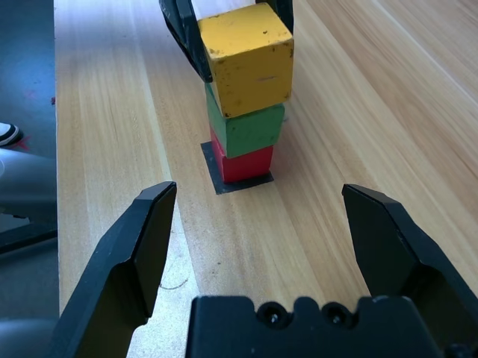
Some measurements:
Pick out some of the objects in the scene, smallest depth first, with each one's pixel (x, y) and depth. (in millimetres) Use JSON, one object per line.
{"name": "green block", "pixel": [252, 131], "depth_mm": 188}
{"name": "red block", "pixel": [256, 163], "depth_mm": 226}

